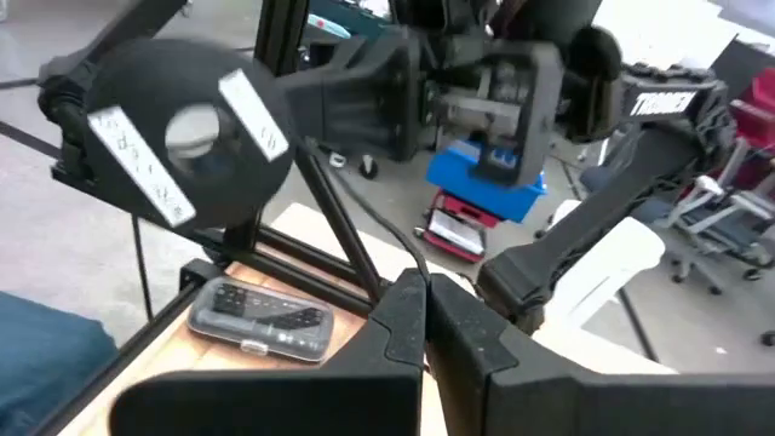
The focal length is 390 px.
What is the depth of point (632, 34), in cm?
384.1
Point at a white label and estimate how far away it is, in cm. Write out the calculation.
Position in the image: (112, 125)
Opposite edges: (101, 112), (185, 221)
Size in the image = sqrt((185 - 101)^2 + (221 - 112)^2) = 138 px
True size ≈ 4.3 cm
Depth = focal length * true size / size in the image = 390 * 4.3 / 138 = 12.2 cm
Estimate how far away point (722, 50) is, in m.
3.652
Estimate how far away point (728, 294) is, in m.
3.024
